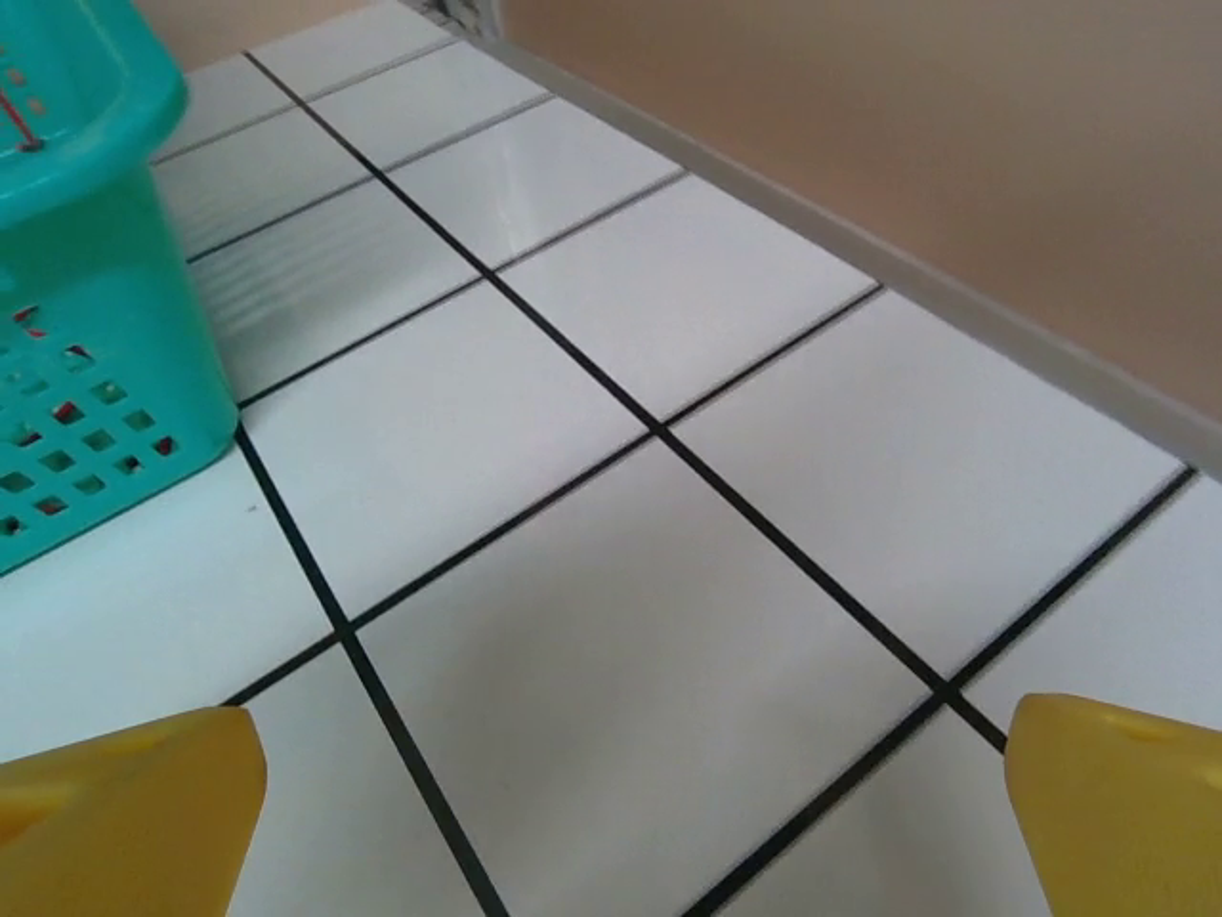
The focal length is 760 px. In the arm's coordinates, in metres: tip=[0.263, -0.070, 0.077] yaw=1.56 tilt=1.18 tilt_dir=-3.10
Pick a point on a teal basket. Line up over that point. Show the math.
Teal basket: pixel (117, 402)
Going straight down, the gripper lands at: (674, 877)
Gap right in the image ≈ -0.132 m
Gap up in the image ≈ 0.103 m
Image right, in the arm's axes = (cos(yaw), sin(yaw)) = (cos(1.56), sin(1.56)) = (0.011, 1.000)
Image up, in the arm's axes = (-sin(yaw), cos(yaw)) = (-1.000, 0.011)
Move = gap right × image right + gap up × image up = -0.132 × (0.011, 1.000) + 0.103 × (-1.000, 0.011) = (-0.104, -0.131) m
Target = tip + move = (0.263, -0.070) + (-0.104, -0.131) = (0.159, -0.201) m
Distance to move = √((-0.104)² + (-0.131)²) = 0.167 m
Lined up to begin with (within 0.02 m)? 0.167 ≥ 0.02, so no
